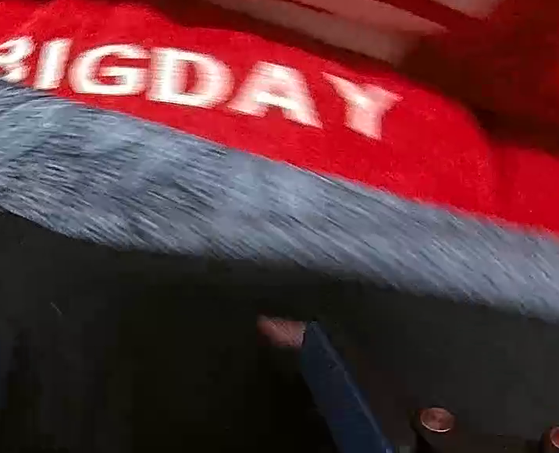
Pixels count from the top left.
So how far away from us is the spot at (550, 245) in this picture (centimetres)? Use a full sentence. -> In this image, the depth of the spot at (550, 245) is roughly 18.7 cm.
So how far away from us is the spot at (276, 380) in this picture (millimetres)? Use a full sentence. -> From the viewpoint of this photo, the spot at (276, 380) is 141 mm away.
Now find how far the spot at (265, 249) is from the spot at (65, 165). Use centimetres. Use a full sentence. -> The vector from the spot at (65, 165) to the spot at (265, 249) has a length of 7.2 cm.
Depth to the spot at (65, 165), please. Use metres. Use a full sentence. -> Along the camera's viewing axis, the spot at (65, 165) is 0.146 m out.
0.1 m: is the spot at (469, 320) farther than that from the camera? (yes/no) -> yes
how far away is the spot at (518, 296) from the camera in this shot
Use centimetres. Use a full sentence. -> The spot at (518, 296) has a depth from the camera of 17.3 cm.
